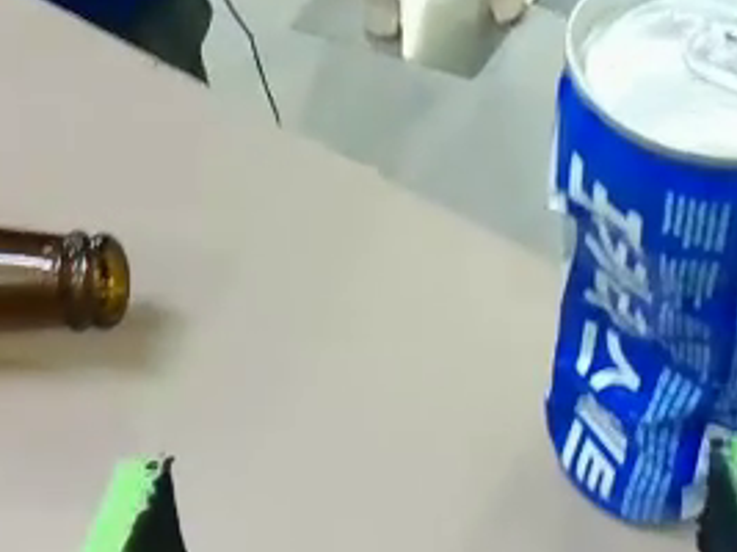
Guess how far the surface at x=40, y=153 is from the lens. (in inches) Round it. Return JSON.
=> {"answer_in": 13}
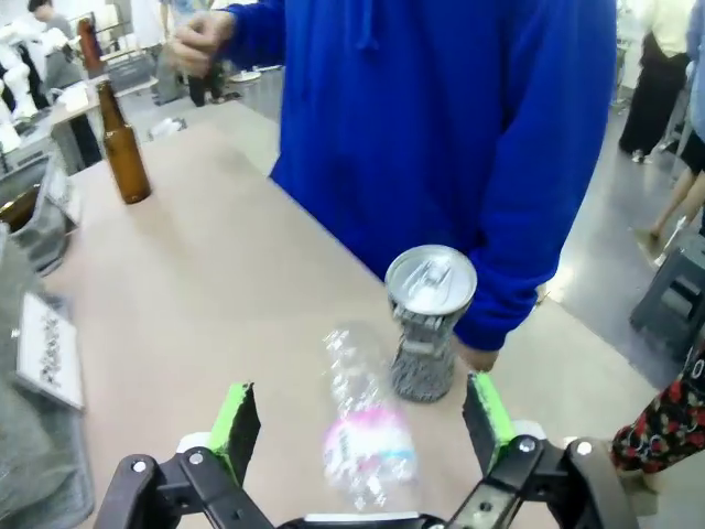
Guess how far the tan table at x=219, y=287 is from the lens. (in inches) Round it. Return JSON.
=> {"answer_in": 15}
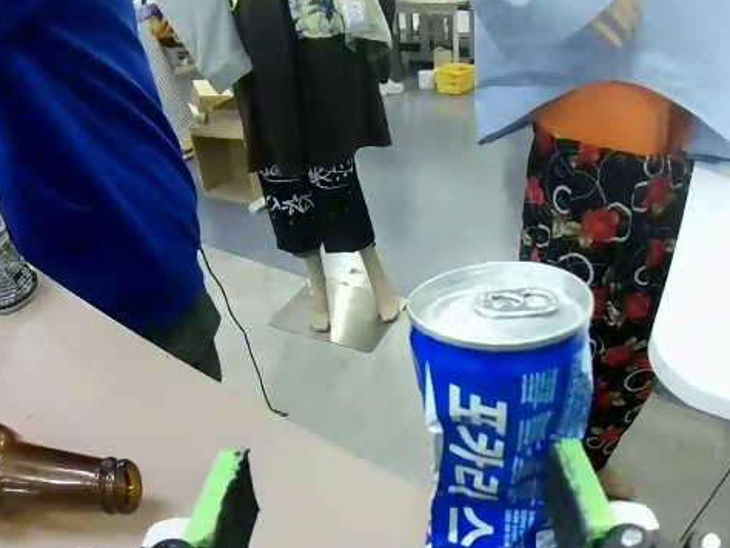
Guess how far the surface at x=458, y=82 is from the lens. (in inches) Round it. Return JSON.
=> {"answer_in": 165}
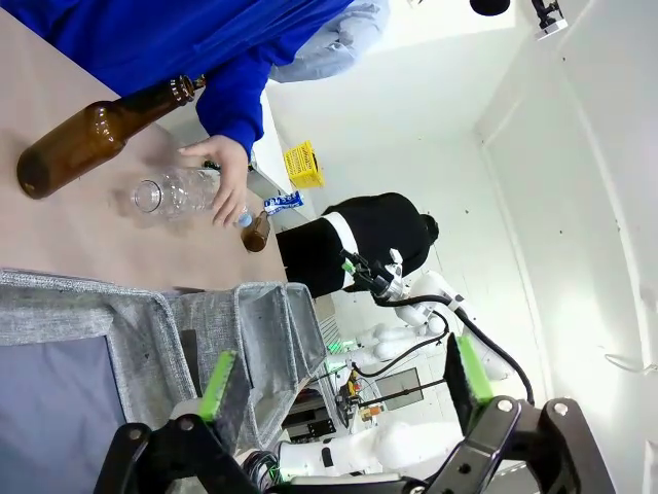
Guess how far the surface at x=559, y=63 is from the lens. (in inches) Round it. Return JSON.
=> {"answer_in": 68}
